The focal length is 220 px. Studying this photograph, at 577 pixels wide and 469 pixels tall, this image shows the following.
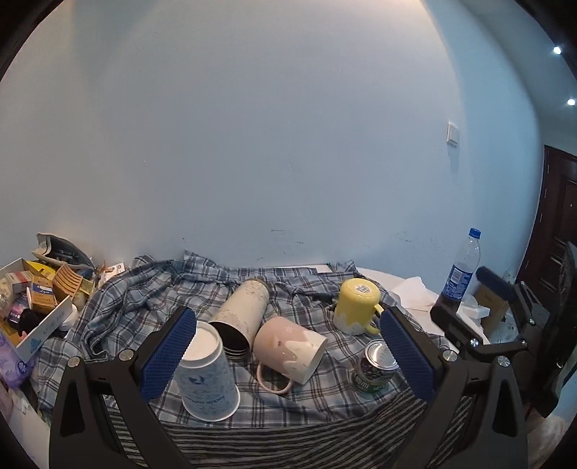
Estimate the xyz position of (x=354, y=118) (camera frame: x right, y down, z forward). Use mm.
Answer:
(187, -351, 535)

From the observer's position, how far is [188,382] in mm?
185

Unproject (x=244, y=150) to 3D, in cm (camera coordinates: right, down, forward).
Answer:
(-10.7, -22.6, 49.9)

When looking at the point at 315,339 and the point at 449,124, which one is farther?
the point at 449,124

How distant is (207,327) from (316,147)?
50.1cm

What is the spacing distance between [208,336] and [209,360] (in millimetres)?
31

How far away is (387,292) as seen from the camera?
1.587 ft

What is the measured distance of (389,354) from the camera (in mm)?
279

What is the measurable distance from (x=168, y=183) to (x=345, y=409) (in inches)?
23.01

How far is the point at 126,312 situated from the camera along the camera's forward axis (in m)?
0.34

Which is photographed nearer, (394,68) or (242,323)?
(242,323)

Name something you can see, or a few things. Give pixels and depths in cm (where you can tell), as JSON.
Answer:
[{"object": "tin can", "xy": [375, 366], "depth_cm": 25.7}, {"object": "water bottle", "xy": [459, 274]}, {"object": "cardboard box", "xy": [34, 307]}, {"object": "plaid cloth", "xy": [144, 299], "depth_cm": 39.3}, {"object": "pink mug", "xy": [288, 350], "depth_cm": 27.8}, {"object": "cream tumbler", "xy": [239, 311], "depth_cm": 33.6}]

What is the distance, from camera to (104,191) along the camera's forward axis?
422 millimetres

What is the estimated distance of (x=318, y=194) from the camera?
600 millimetres

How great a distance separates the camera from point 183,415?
0.21 m

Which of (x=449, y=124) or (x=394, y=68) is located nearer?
(x=394, y=68)

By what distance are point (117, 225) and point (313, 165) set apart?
0.56 metres

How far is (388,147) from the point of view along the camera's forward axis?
598mm
